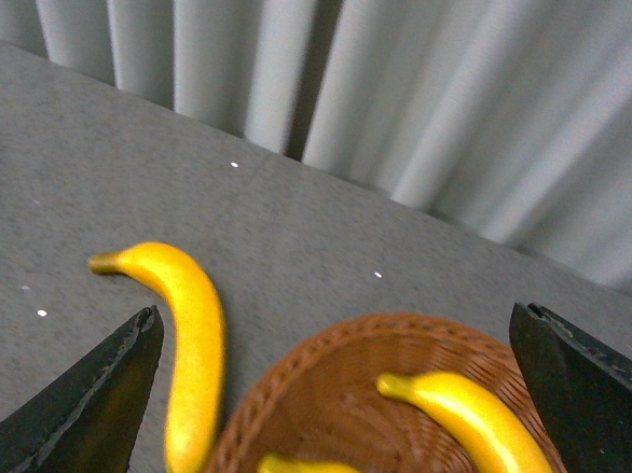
If the camera image were accidentally flipped horizontally once, which side of the gripper would the banana @ x=485, y=427 be on, left or right?
Answer:
left
When the banana @ x=485, y=427 is dragged toward the photo's centre, which side of it trails, left or right?
Answer:
right
